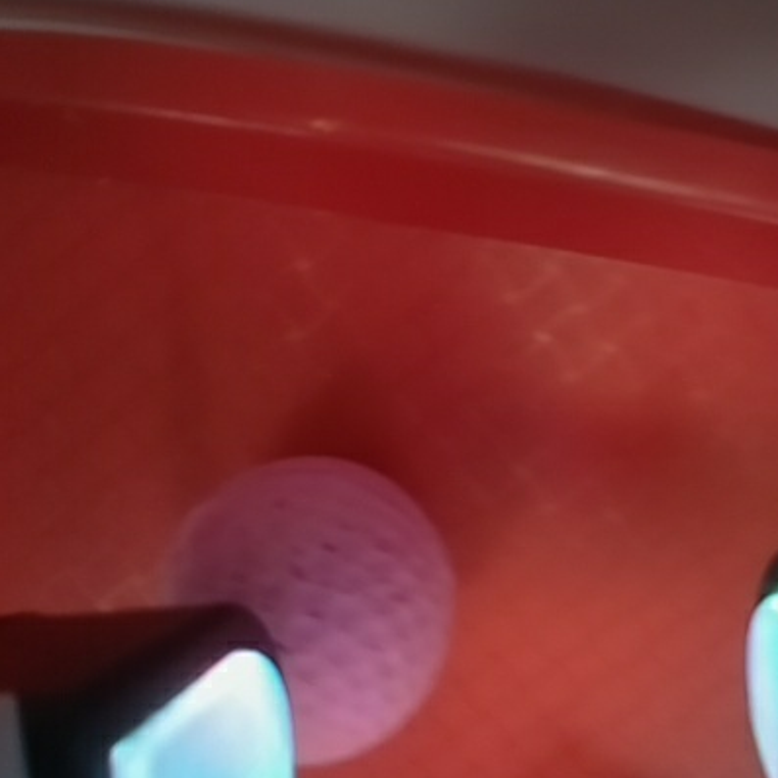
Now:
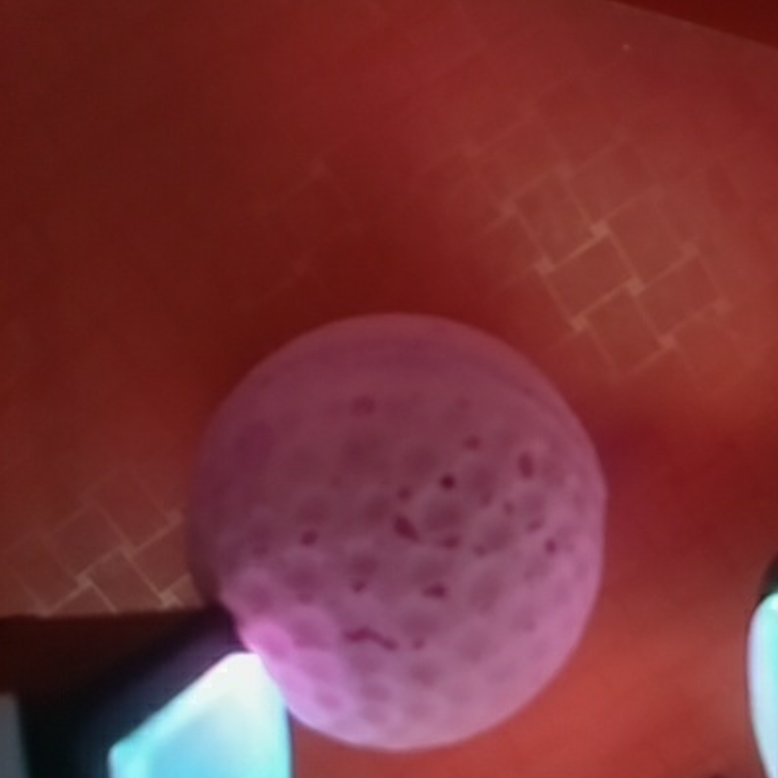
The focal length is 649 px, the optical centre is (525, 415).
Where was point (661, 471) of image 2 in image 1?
[531, 566]
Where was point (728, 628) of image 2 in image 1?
[594, 680]
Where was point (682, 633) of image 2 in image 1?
[559, 686]
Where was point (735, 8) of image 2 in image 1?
[559, 241]
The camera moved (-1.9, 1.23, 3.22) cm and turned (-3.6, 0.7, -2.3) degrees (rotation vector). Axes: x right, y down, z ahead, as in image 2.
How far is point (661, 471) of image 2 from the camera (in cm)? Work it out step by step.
Match in image 1: (531, 566)
Lens distortion: small
With the camera's turn undone = (531, 566) rotated by (3.6, -0.7, 2.3) degrees = (518, 524)
Shift in x = 518 − 661 = -143 px
Pixels from centre = 518 − 525 = -7 px
Depth = (focal length × move right − pixels from centre × move ahead) ÷ shift = (649 × (-1.9) − (-7) × 3.22) ÷ (-143) = (-1233.1 − (-22.54)) ÷ (-143) = -1210.56 ÷ (-143) = 8.5 cm
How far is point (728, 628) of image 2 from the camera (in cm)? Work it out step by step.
Match in image 1: (594, 680)
Lens distortion: small
With the camera's turn undone = (594, 680) rotated by (3.6, -0.7, 2.3) degrees = (575, 636)
Shift in x = 575 − 728 = -153 px
Pixels from centre = 575 − 525 = 50 px
Depth = (focal length × move right − pixels from centre × move ahead) ÷ shift = (649 × (-1.9) − 50 × 3.22) ÷ (-153) = (-1233.1 − 161) ÷ (-153) = -1394.1 ÷ (-153) = 9.1 cm
